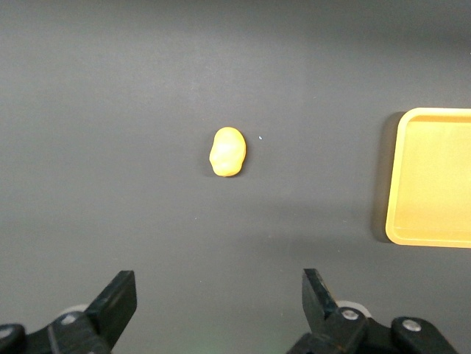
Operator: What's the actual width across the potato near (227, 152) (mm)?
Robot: 65
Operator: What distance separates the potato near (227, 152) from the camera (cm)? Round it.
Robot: 53
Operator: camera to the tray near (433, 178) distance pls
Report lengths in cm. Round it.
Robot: 56
